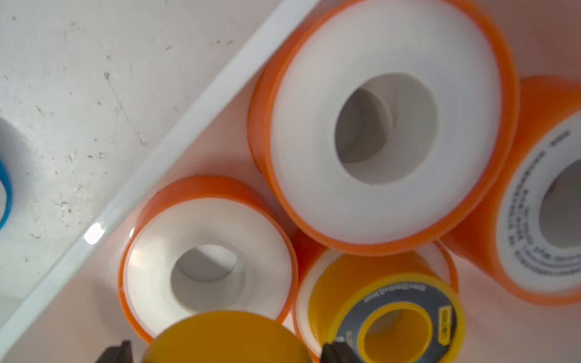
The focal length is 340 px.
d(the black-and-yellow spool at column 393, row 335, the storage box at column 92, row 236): 12.3 cm
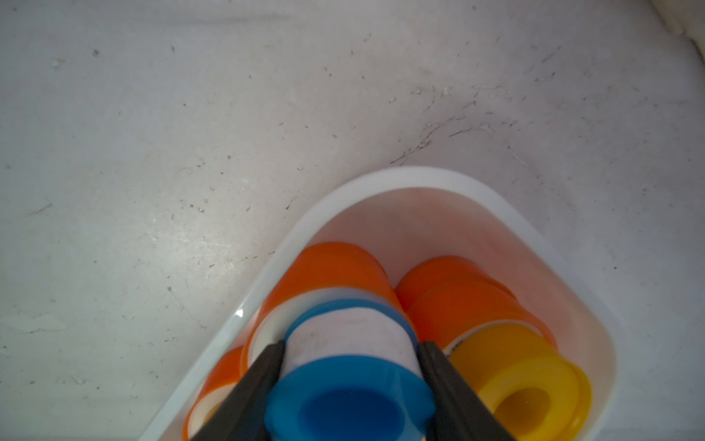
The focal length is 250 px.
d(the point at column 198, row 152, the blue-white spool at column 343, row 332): 11.1 cm
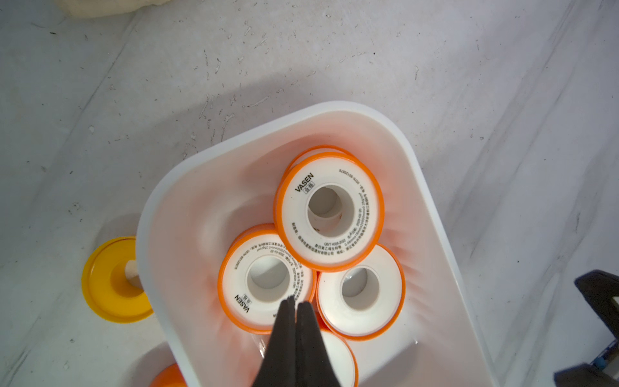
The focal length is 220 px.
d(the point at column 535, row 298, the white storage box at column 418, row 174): 22.4 cm
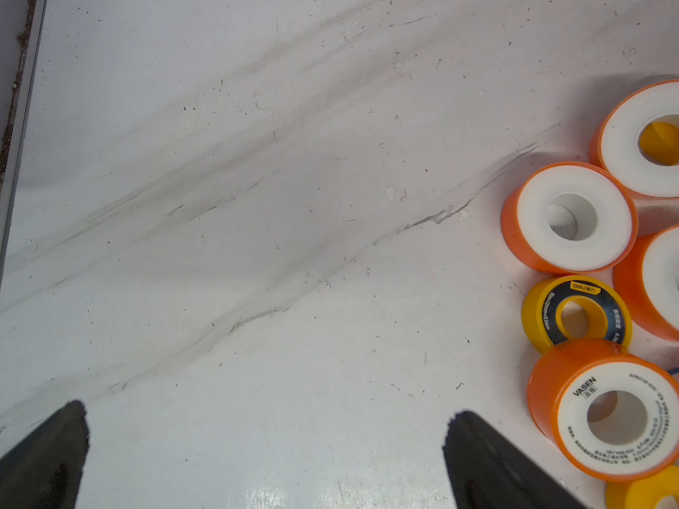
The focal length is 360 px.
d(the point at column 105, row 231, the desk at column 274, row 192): 15.4 cm
